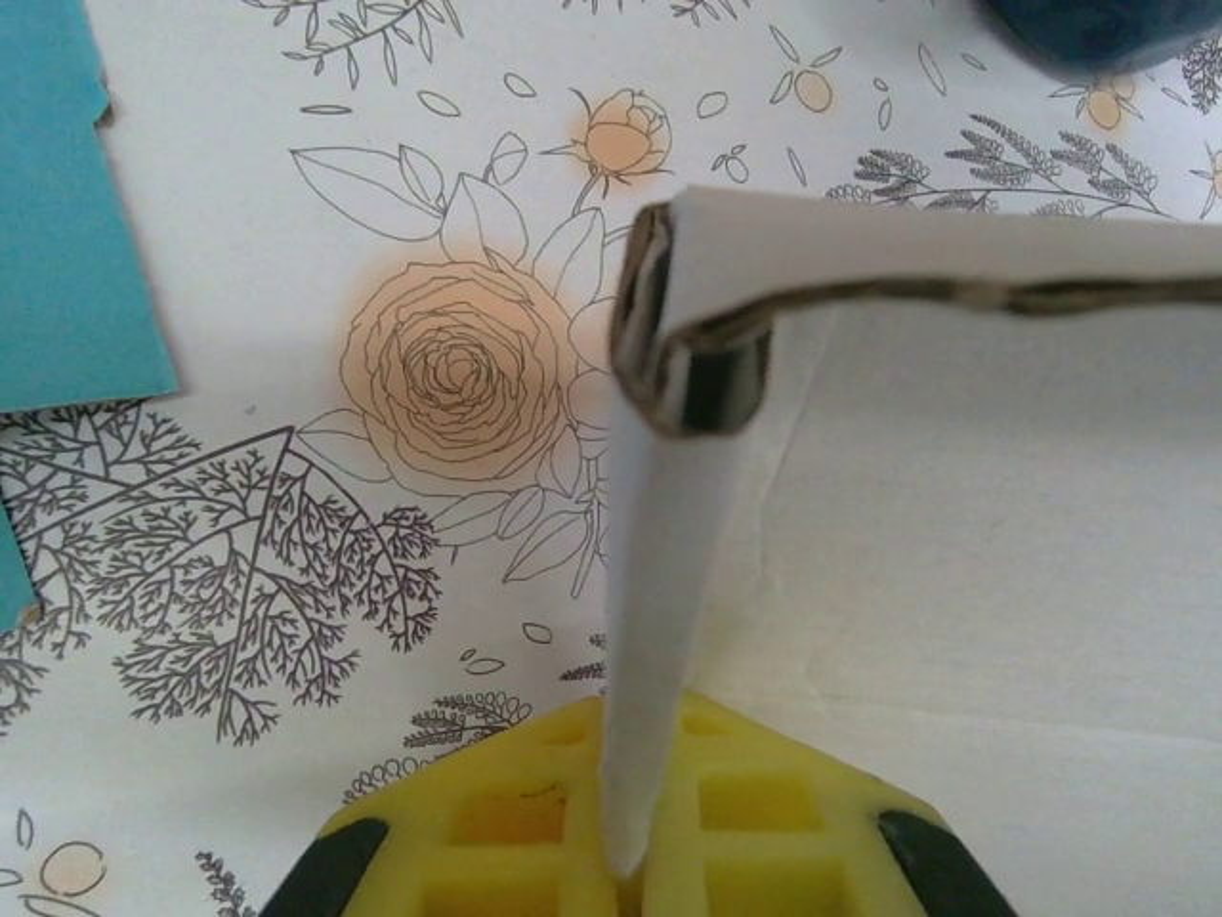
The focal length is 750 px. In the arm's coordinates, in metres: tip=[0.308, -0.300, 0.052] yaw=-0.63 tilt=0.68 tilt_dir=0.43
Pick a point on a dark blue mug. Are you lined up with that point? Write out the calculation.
Dark blue mug: at (1075, 33)
Spot straight below the gripper: (553, 687)
Offset right in the image ~ 0.120 m
Offset up in the image ~ 0.139 m
Image right, in the arm's axes = (cos(yaw), sin(yaw)) = (cos(-0.63), sin(-0.63)) = (0.808, -0.589)
Image up, in the arm's axes = (-sin(yaw), cos(yaw)) = (0.589, 0.808)
Move = offset right * image right + offset up * image up = 0.120 * (0.808, -0.589) + 0.139 * (0.589, 0.808) = (0.179, 0.042) m
Target = tip + move = (0.308, -0.300) + (0.179, 0.042) = (0.487, -0.258) m
Distance to move = sqrt(0.179**2 + 0.042**2) = 0.184 m
Lined up (within 0.02 m)? 0.184 >= 0.02, so no
